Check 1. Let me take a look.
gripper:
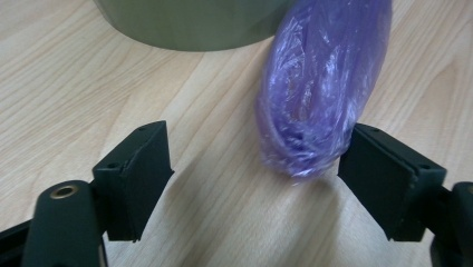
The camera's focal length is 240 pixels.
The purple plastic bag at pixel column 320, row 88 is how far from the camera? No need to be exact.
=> roughly 9 cm
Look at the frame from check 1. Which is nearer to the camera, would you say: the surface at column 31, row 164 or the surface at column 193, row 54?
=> the surface at column 31, row 164
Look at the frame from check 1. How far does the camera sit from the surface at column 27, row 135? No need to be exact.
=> roughly 12 cm
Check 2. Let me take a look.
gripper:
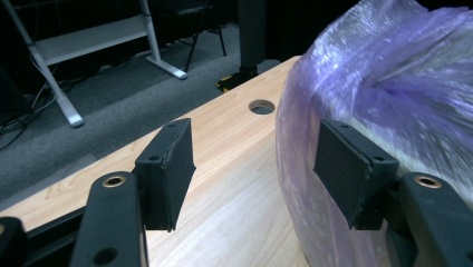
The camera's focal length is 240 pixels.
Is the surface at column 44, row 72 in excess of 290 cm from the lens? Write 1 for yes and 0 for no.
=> 0
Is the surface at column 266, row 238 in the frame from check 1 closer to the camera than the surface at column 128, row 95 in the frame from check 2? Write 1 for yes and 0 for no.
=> 1
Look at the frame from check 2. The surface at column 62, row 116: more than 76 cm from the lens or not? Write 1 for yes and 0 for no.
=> 1
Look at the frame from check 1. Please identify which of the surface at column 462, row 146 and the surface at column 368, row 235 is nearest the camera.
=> the surface at column 368, row 235
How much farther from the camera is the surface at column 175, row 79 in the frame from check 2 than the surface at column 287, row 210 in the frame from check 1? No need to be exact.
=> 171 cm
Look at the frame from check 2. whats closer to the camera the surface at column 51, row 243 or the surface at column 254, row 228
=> the surface at column 51, row 243
